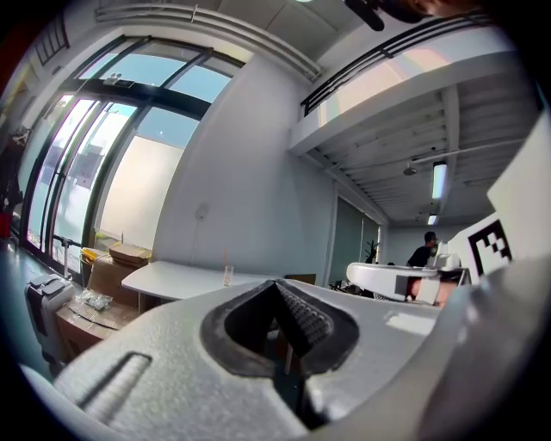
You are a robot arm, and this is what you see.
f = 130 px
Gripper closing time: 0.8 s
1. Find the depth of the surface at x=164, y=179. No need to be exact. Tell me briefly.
The surface at x=164, y=179 has a depth from the camera of 1.2 m.
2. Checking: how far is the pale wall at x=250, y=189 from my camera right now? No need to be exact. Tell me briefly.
Seen from the camera, the pale wall at x=250, y=189 lies at a depth of 1.4 m.
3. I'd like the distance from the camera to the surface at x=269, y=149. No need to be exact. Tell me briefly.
The camera sees the surface at x=269, y=149 at a depth of 1.5 m.
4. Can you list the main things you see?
I see a white table, cardboard boxes, a suitcase, tall windows, a pale wall, a black-and-white square marker, a person in dark clothing and my gripper.
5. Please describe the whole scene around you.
I'm in a bright indoor space with pale walls, tall dark-framed windows on the left and an upper level with a railing on the right. Boxes and a suitcase sit beside a white table, and a person in dark clothing is in the background. My grey gripper with its black fingers fills the lower part of the view.
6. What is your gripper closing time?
0.8 s
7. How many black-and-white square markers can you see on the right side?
I can see one black-and-white square marker.
